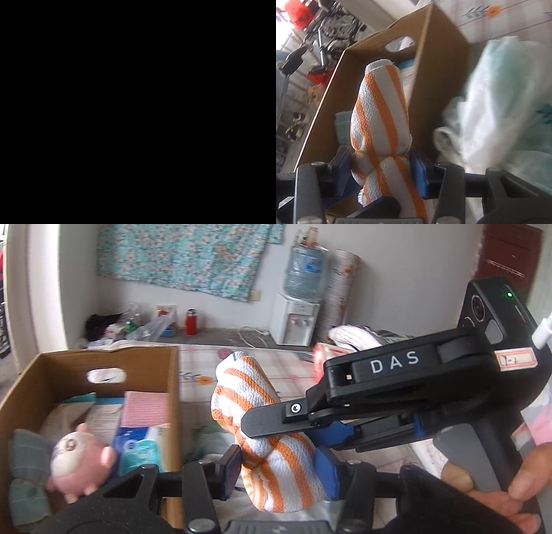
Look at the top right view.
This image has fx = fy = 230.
Query: What distance separates the box at (x=438, y=48) from the white plastic bag at (x=517, y=111) (cm)?
Result: 20.5
Query: Range to pixel (x=285, y=126) (cm)?
Result: 228.9
Query: How far does the camera sit from the box at (x=438, y=48) (cm)?
Result: 37.6
